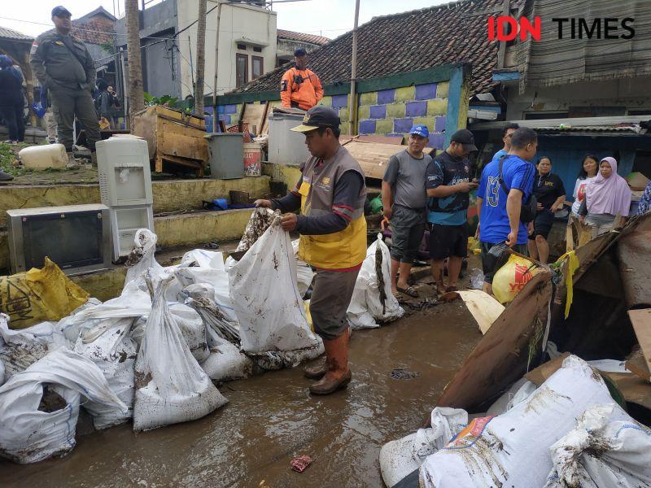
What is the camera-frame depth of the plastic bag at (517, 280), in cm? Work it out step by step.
Edge pixels: (528, 258), (495, 298)
True size parallel to the image plane ~ 33.4 cm
Apparent size = sqrt((528 - 495)**2 + (298 - 258)**2) = 52 px
Focal length ~ 430 px
Distance from the camera = focal length * true size / apparent size = 430 * 33.4 / 52 = 276.2 cm
